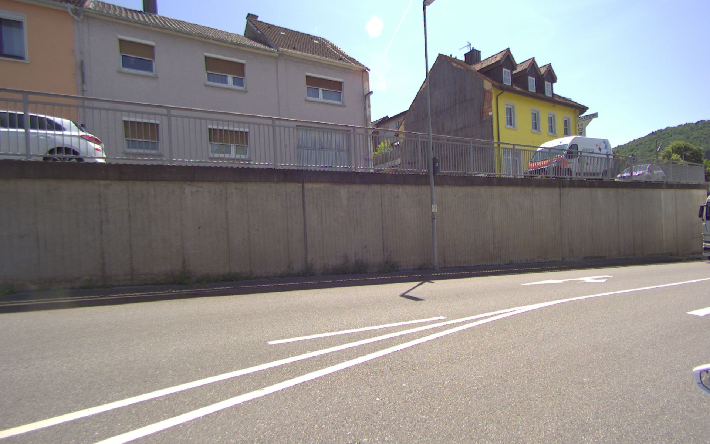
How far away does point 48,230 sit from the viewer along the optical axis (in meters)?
7.05

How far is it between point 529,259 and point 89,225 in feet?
47.8

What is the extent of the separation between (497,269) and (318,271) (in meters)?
6.12

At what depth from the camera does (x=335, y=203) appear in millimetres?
10238

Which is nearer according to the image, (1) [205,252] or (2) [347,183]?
(1) [205,252]

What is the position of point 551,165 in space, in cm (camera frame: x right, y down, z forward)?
(847, -248, 1589)

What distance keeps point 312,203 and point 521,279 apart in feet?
20.4

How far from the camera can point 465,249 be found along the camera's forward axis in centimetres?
1292

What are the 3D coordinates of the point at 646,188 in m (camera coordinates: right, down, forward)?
(16.19, -1.97, 20.39)

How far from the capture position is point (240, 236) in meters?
8.92

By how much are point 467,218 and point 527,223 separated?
3.43 meters

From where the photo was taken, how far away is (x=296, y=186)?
966 centimetres

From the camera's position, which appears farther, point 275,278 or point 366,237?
point 366,237

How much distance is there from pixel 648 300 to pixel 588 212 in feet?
36.1

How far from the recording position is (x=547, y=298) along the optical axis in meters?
7.58

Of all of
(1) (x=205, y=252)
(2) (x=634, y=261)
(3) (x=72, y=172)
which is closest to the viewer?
(3) (x=72, y=172)

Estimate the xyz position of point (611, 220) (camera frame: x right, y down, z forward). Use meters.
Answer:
(12.74, -0.20, 18.31)

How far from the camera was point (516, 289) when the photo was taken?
8.72 meters

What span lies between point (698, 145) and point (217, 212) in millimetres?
102369

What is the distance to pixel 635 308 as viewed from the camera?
6.90 meters

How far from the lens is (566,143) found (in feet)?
58.4

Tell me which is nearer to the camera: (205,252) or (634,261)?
(205,252)

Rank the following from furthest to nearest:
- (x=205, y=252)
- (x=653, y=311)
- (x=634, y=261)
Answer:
(x=634, y=261)
(x=205, y=252)
(x=653, y=311)
